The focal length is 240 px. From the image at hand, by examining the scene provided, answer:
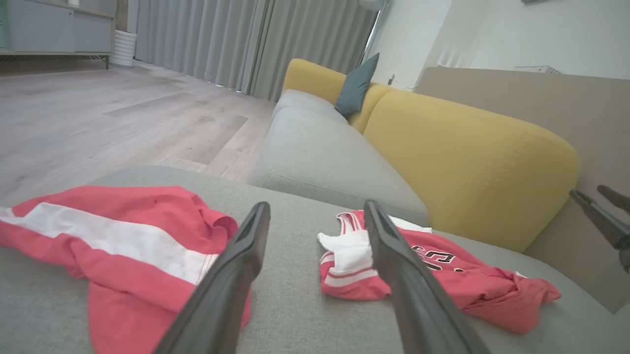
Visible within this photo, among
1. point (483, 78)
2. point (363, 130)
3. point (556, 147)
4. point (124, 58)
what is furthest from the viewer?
point (124, 58)

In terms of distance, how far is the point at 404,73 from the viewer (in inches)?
79.52

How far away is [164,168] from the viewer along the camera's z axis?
0.460 m

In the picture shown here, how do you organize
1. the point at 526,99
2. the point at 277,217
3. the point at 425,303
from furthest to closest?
the point at 526,99
the point at 277,217
the point at 425,303

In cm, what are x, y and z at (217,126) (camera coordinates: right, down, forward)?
(-74.9, -47.8, 184.4)

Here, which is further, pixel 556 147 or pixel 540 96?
pixel 540 96

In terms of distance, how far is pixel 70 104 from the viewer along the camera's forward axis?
1.368m

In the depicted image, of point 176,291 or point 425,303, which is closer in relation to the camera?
point 425,303

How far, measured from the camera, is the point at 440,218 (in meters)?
0.772

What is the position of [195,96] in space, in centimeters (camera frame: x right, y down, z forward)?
(-123.0, -94.4, 245.1)

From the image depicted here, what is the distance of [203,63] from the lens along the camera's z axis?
3.335 m

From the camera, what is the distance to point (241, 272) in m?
0.071

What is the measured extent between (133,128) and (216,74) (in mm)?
2432

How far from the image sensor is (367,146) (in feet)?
4.020

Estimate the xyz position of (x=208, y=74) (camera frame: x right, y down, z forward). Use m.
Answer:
(-1.518, -1.629, 3.399)

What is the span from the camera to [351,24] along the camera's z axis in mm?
3278

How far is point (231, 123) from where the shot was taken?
6.620 feet

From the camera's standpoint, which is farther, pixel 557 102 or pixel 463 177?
pixel 557 102

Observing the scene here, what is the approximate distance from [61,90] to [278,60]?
2.512 m

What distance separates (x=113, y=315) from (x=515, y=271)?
65.0 centimetres

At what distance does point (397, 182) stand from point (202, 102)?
85.53 inches

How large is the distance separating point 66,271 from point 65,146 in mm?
1193

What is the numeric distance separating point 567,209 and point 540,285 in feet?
1.893
